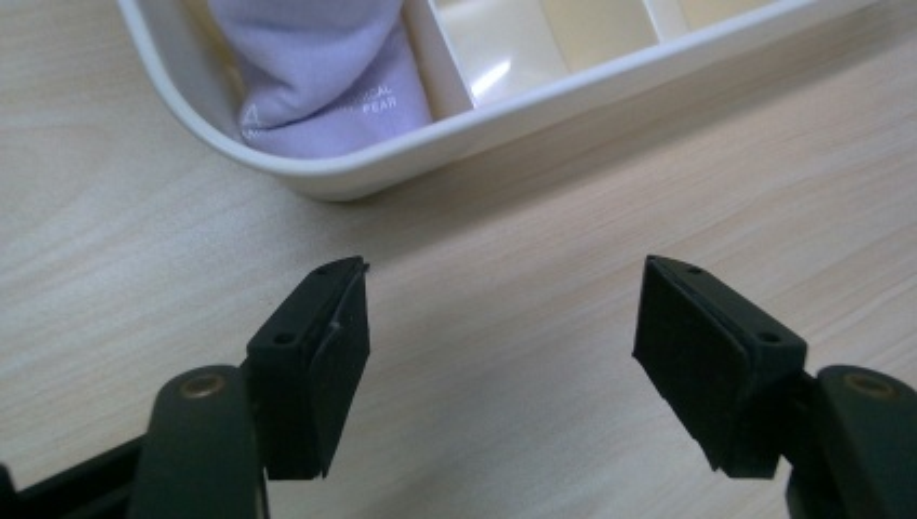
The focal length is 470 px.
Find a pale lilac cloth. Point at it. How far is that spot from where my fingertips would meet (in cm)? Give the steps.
Where the fingertips would meet: pixel (501, 286), depth ≈ 11.2 cm
Pale lilac cloth: pixel (336, 98), depth ≈ 12.6 cm
Ahead = object depth − fingertip depth = 12.6 − 11.2 = 1.4 cm
Right of the fingertips ≈ -4.3 cm
Down from the fingertips ≈ -5.0 cm
Straight-line distance = √(ahead² + right² + down²) = √(1.4² + (-4.3)² + (-5.0)²) = 6.7 cm
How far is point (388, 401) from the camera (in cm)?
15.7
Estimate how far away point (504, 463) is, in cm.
16.6
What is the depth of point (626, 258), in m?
0.18
